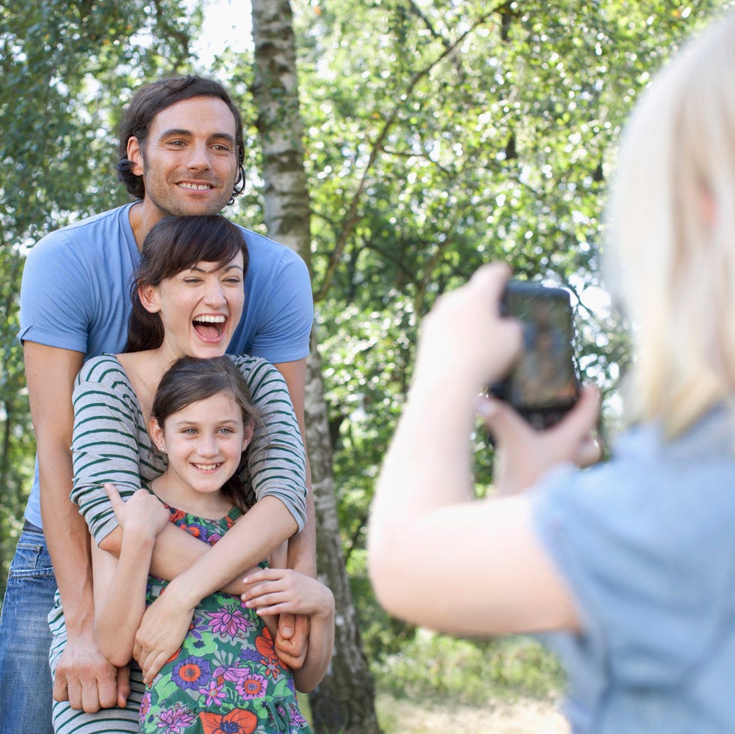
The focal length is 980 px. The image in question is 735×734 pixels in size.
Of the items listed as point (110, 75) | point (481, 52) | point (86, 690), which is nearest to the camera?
point (86, 690)

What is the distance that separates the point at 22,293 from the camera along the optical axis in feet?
8.25

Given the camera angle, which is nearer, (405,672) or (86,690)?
(86,690)

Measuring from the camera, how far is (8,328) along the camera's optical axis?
603cm

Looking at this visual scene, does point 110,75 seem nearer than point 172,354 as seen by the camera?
No

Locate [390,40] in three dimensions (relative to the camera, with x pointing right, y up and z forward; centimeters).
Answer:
(18, 250, 748)

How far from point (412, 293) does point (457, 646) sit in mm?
4444

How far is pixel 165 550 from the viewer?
2.17 m

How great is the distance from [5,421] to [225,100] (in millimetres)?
10562

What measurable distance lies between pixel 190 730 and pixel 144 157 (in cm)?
169

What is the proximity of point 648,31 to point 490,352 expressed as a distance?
8237mm

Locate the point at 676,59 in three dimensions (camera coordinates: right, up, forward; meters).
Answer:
(0.33, 0.33, 1.05)

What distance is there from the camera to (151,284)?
2482mm

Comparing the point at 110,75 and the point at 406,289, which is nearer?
the point at 110,75

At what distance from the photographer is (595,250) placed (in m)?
9.48

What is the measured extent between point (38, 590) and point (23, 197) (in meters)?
3.79

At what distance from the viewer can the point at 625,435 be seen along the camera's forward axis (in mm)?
1026

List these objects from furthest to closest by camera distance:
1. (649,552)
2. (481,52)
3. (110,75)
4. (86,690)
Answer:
(481,52) > (110,75) > (86,690) > (649,552)

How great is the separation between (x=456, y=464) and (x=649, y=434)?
0.20 meters

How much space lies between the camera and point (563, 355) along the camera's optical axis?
1208 mm

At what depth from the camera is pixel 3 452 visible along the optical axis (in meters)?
12.9

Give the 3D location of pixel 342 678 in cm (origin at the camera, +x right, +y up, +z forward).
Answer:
(-15, -187, 585)

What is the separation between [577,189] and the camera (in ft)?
30.0
